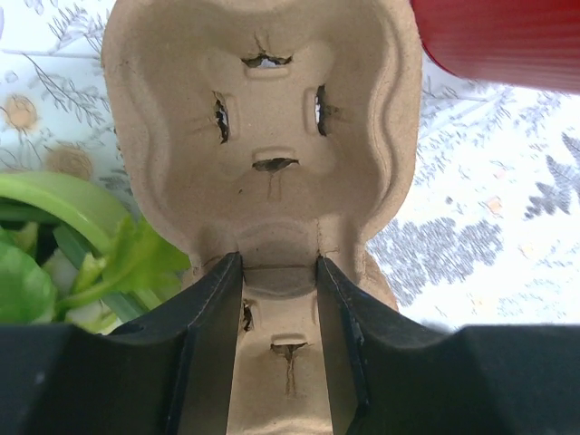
What's the camera's distance to point column 310, row 95? In mm, please. Roughly is fine. Answer in a sentence. The camera sees point column 310, row 95 at a depth of 150 mm.
farther from camera: point column 199, row 293 or point column 253, row 411? Answer in a sentence. Between point column 199, row 293 and point column 253, row 411, the more distant from the lens is point column 253, row 411.
What distance separates point column 230, row 33 from the camera? In mm, please. Roughly is fine. Answer in a sentence. In this image, the depth of point column 230, row 33 is roughly 126 mm.
